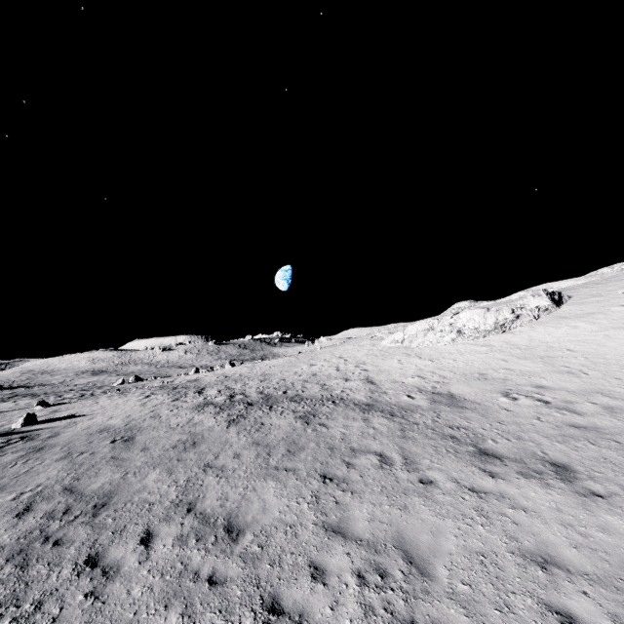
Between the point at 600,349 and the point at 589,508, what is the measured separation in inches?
562

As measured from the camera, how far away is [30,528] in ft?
25.3

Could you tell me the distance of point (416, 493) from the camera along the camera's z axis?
838 cm

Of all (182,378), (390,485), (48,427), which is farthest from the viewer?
(182,378)

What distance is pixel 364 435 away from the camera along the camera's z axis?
12.4 metres

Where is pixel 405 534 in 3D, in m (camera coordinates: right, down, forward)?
(2.08, 4.97, 6.96)

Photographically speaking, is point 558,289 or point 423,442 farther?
point 558,289

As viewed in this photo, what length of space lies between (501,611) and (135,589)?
6567mm

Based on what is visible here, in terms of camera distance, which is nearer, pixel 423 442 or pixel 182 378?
pixel 423 442

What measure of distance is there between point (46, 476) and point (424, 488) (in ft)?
40.1

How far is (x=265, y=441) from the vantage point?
40.9ft

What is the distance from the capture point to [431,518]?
7.42 meters

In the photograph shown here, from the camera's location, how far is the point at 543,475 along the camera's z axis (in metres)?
8.73

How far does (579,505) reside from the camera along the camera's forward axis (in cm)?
745

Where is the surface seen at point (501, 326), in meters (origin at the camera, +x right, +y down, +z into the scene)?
(15.15, 1.13, 24.92)

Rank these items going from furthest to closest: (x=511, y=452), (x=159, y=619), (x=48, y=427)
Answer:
(x=48, y=427) > (x=511, y=452) > (x=159, y=619)

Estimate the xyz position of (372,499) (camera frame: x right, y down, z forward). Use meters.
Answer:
(1.61, 4.95, 8.23)

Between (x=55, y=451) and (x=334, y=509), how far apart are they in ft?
39.7

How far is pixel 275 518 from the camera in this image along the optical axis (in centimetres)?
777

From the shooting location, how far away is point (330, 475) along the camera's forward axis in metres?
9.57

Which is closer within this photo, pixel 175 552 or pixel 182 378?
pixel 175 552

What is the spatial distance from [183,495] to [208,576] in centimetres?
319

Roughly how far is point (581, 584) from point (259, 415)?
12.8 metres
